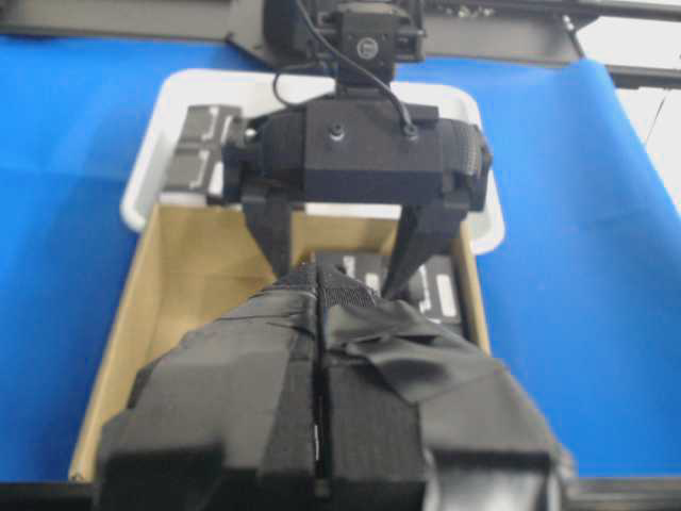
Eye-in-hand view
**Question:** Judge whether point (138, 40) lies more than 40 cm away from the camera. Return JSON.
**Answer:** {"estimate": true}

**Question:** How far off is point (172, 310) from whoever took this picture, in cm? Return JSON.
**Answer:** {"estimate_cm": 48.8}

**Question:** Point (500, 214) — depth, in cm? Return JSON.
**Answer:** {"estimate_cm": 54.0}

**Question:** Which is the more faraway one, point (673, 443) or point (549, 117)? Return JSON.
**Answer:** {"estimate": "point (549, 117)"}

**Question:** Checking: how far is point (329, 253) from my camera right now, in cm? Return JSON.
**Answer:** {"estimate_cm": 50.2}

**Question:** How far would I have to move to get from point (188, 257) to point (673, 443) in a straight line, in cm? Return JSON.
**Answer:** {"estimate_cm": 35.7}

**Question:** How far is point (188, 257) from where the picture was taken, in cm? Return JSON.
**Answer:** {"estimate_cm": 50.7}

